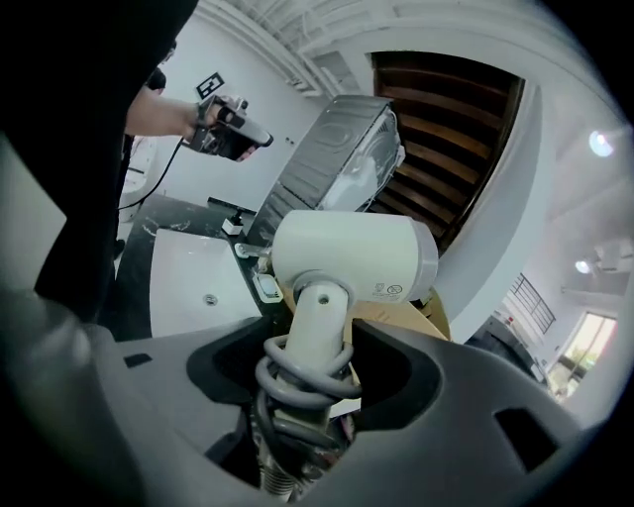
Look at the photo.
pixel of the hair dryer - x=347, y=256
